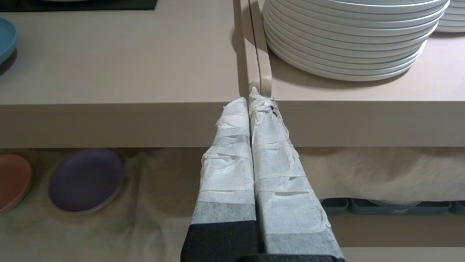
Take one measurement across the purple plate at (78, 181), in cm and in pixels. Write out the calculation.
Real size ≈ 18.5 cm
Opposite edges: (50, 181), (122, 181)
Size in the image = 122 - 50 = 72 px
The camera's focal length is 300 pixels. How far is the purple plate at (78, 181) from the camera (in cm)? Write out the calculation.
Depth = focal length × real size / size in the image = 300 × 18.5 / 72 = 77.1 cm
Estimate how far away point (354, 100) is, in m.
0.371
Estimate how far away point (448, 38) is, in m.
0.475
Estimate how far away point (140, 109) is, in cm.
37.7
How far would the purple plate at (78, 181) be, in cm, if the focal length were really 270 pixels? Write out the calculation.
Depth = focal length × real size / size in the image = 270 × 18.5 / 72 = 69.4 cm
